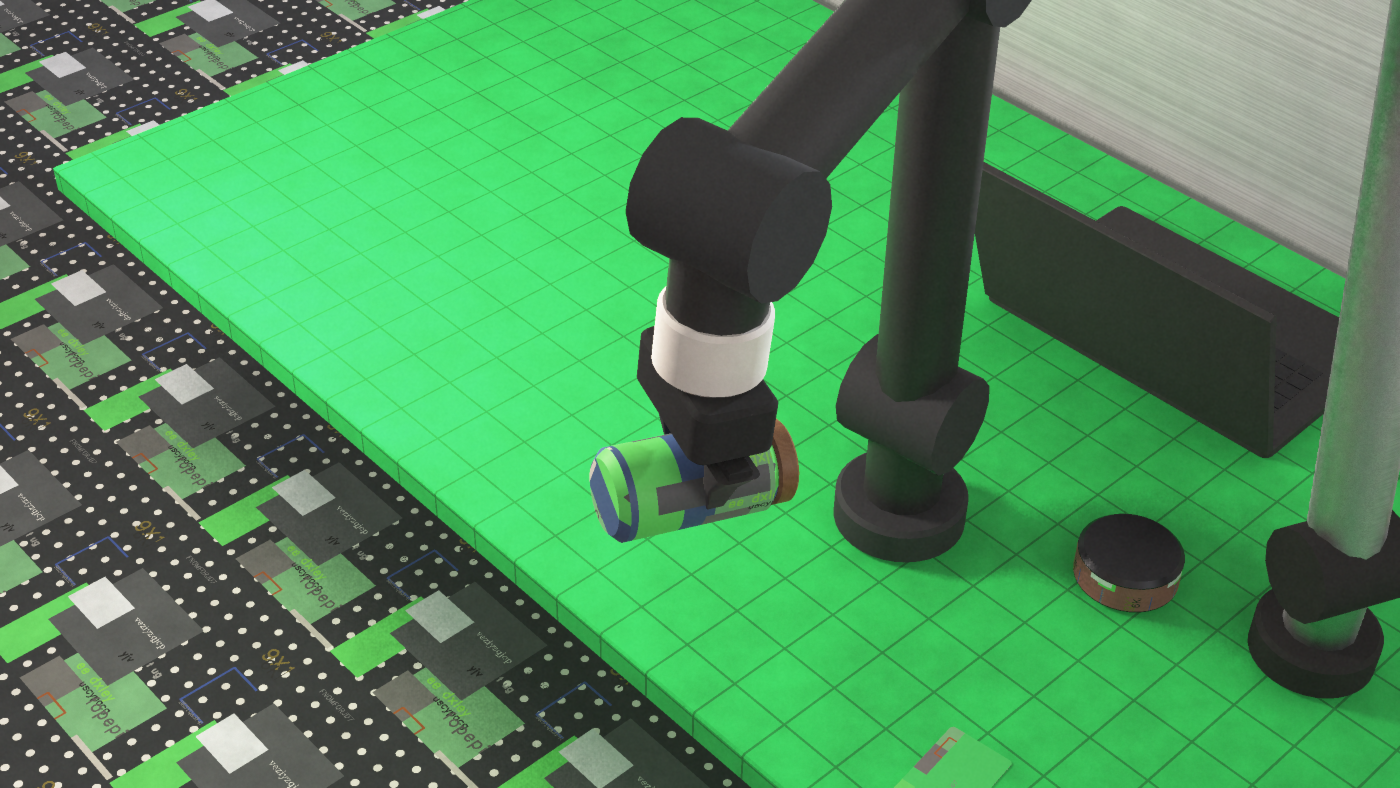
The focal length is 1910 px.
[request] I want to know how far the jar at column 674, row 486 is from the camera.
(A) 1.23 meters
(B) 2.40 meters
[reply] (A) 1.23 meters
[request] I want to know how far the laptop at column 1158, row 312 is from the camera.
(A) 0.99 meters
(B) 1.62 meters
[reply] (B) 1.62 meters
[request] I want to know how far the can at column 1128, row 562 is from the camera.
(A) 1.52 meters
(B) 2.80 meters
(C) 9.55 meters
(D) 5.17 meters
[reply] (A) 1.52 meters
[request] I want to know how far the point at column 964, row 82 is from the camera.
(A) 1.28 meters
(B) 2.24 meters
[reply] (A) 1.28 meters
[request] I want to know how far the point at column 1385, row 571 is from the camera.
(A) 3.39 meters
(B) 5.27 meters
(C) 2.17 meters
(D) 1.39 meters
[reply] (D) 1.39 meters
[request] I want to know how far the point at column 125, row 181 is from the camera.
(A) 3.08 meters
(B) 1.96 meters
(C) 4.85 meters
[reply] (B) 1.96 meters
